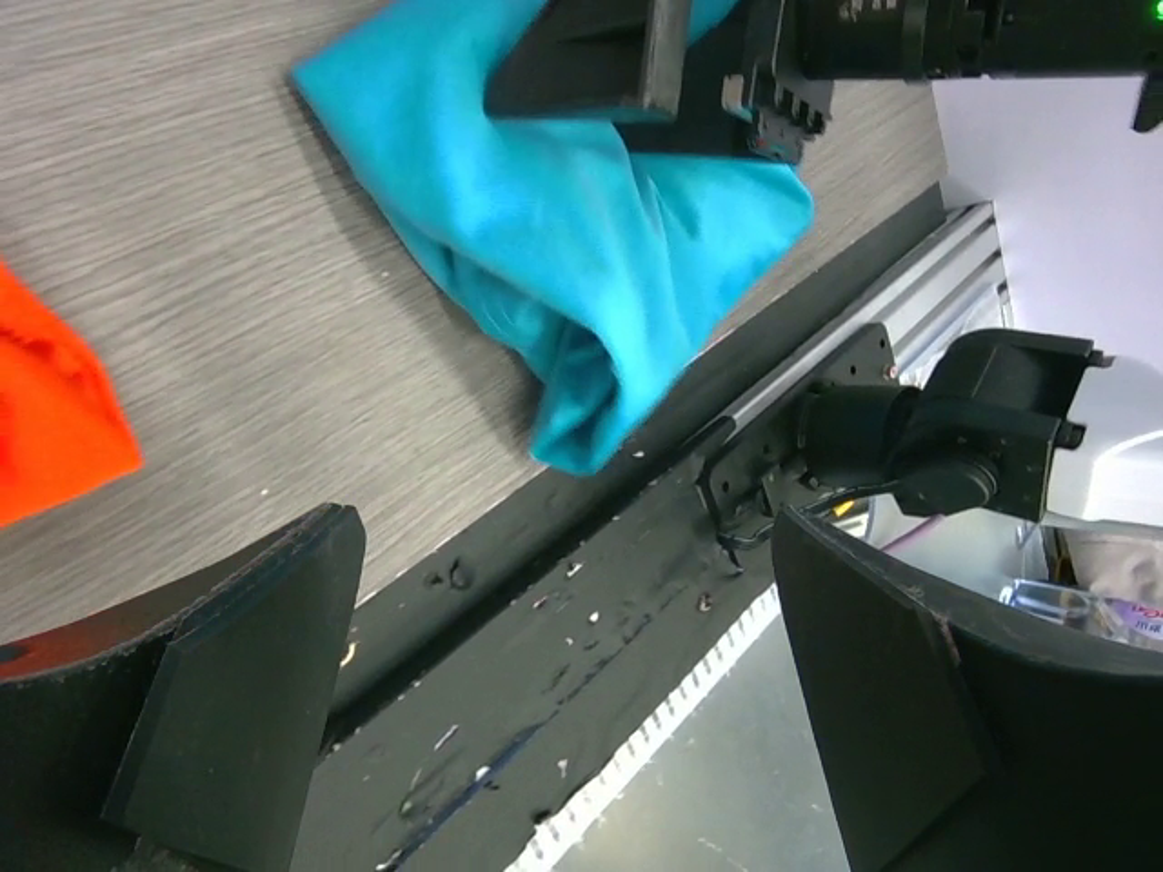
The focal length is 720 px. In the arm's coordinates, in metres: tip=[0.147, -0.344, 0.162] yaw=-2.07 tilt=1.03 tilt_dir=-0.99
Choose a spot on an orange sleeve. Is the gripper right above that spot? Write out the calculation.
Orange sleeve: at (66, 440)
Spot straight below the gripper: (325, 484)
Error right in the image ~ -0.080 m
Error up in the image ~ 0.018 m
Image right, in the arm's axes = (cos(yaw), sin(yaw)) = (cos(-2.07), sin(-2.07)) = (-0.479, -0.878)
Image up, in the arm's axes = (-sin(yaw), cos(yaw)) = (0.878, -0.479)
Move = error right * image right + error up * image up = -0.080 * (-0.479, -0.878) + 0.018 * (0.878, -0.479) = (0.054, 0.062) m
New position = tip + move = (0.147, -0.344) + (0.054, 0.062) = (0.201, -0.282) m
Distance to move = sqrt(0.054**2 + 0.062**2) = 0.082 m
Lined up (within 0.02 m)? 0.082 >= 0.02, so no
